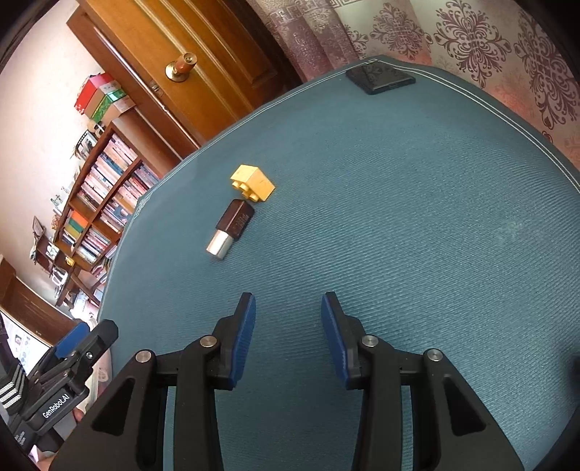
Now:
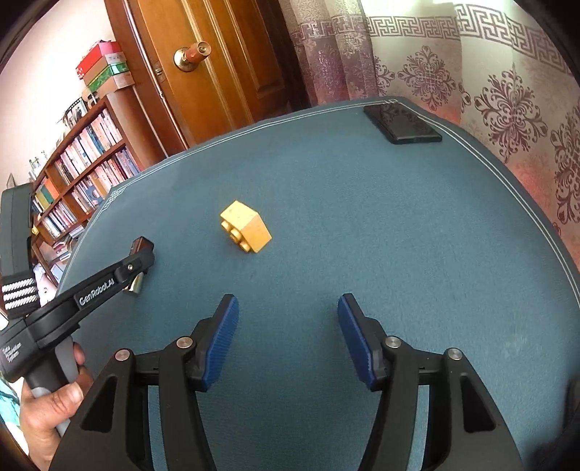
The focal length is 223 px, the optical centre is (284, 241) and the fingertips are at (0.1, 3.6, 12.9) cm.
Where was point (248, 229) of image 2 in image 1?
[252, 181]
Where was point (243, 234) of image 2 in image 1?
[249, 186]
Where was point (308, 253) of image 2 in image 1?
[307, 198]
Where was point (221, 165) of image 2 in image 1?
[229, 150]
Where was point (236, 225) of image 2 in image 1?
[243, 180]
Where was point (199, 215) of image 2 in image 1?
[216, 195]
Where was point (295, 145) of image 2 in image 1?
[288, 118]
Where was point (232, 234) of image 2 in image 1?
[242, 189]
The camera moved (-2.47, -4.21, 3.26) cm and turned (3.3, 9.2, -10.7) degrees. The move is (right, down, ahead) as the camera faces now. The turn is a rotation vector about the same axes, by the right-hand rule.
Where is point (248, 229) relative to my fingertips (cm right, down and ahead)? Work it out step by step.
In image 1: (252, 181)
Lens distortion: small
Without the rotation = (252, 181) rotated by (-3.3, -9.2, 10.7) degrees = (226, 184)
Parallax in y = 184 − 229 = -45 px
Pixels from centre = 184 − 241 = -57 px
Depth = (focal length × move down − pixels from centre × move ahead) / parallax = (223 × (-4.21) − (-57) × 3.26) / (-45) = (-938.83 − (-185.82)) / (-45) = -753.01 / (-45) = 16.7 cm
Right of the camera = (x − centre x) × depth / focal length = (248 − 284) × 16.7 / 223 = -2.7 cm
Down from the camera = (y − centre y) × depth / focal length = (229 − 241) × 16.7 / 223 = -0.9 cm
From the fingertips = (right, down, depth) − fingertips = (-2.7, -0.9, 16.7) − (0.1, 3.6, 12.9) = (-2.8, -4.5, 3.8) cm
Between the fingers? no
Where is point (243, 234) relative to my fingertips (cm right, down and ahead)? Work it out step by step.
In image 1: (249, 186)
Lens distortion: small
Without the rotation = (249, 186) rotated by (-3.3, -9.2, 10.7) degrees = (222, 189)
Parallax in y = 189 − 234 = -45 px
Pixels from centre = 189 − 241 = -52 px
Depth = (focal length × move down − pixels from centre × move ahead) / parallax = (223 × (-4.21) − (-52) × 3.26) / (-45) = (-938.83 − (-169.52)) / (-45) = -769.31 / (-45) = 17.1 cm
Right of the camera = (x − centre x) × depth / focal length = (243 − 284) × 17.1 / 223 = -3.1 cm
Down from the camera = (y − centre y) × depth / focal length = (234 − 241) × 17.1 / 223 = -0.5 cm
From the fingertips = (right, down, depth) − fingertips = (-3.1, -0.5, 17.1) − (0.1, 3.6, 12.9) = (-3.2, -4.1, 4.2) cm
Between the fingers? no
